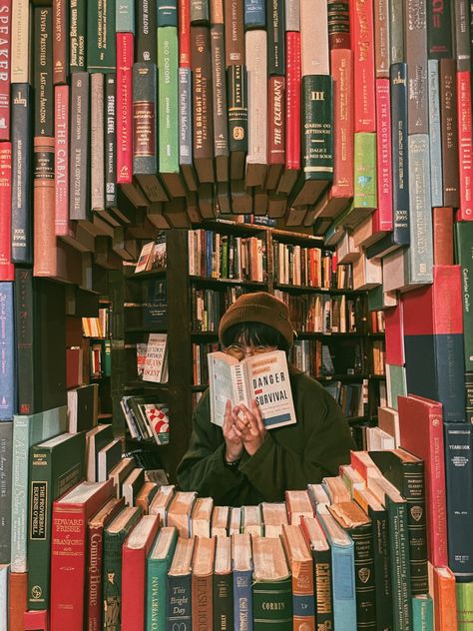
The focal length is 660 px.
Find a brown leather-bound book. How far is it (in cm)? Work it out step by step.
Pixel: (203, 102)
Edges: (199, 26), (205, 180)
Size in pixels = √((205 − 199)² + (180 − 26)²) = 154 px
Actual size ≈ 22.3 cm
Distance = focal length × actual size / size in pixels = 660 × 22.3 / 154 = 95.6 cm
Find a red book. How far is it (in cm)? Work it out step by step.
Pixel: (433, 456)
Edges: (413, 394), (443, 564)
Size in pixels = √((443 − 413)² + (564 − 394)²) = 173 px
Actual size ≈ 23.4 cm
Distance = focal length × actual size / size in pixels = 660 × 23.4 / 173 = 89.3 cm
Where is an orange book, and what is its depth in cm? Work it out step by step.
Pixel: (444, 598)
Edges: (440, 567), (447, 630)
Size in pixels = √((447 − 440)² + (630 − 567)²) = 63 px
Actual size ≈ 8.3 cm
Distance = focal length × actual size / size in pixels = 660 × 8.3 / 63 = 87.0 cm
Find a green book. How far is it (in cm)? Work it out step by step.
Pixel: (43, 492)
Edges: (29, 608), (63, 434)
Size in pixels = √((63 − 29)² + (608 − 434)²) = 177 px
Actual size ≈ 25.0 cm
Distance = focal length × actual size / size in pixels = 660 × 25.0 / 177 = 93.2 cm
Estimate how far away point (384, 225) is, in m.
0.942
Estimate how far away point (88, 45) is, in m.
0.978
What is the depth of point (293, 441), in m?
1.427
